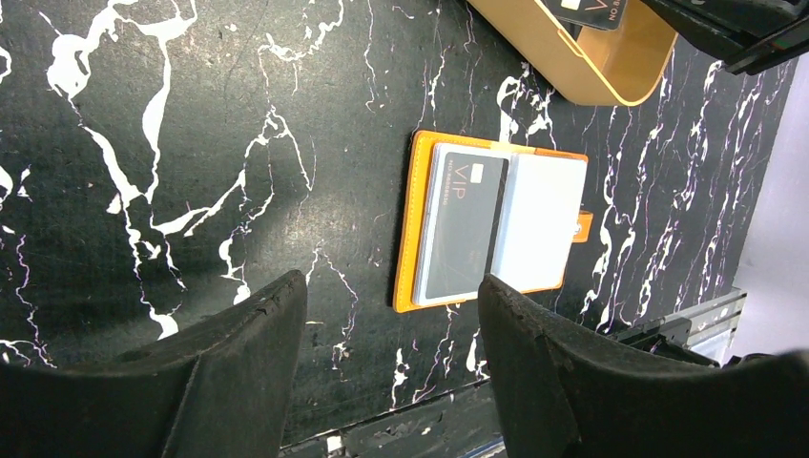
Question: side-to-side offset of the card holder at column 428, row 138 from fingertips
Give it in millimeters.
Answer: right 19

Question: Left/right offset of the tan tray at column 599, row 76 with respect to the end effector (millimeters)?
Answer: right 117

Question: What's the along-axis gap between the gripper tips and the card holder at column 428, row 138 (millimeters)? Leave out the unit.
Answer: 98

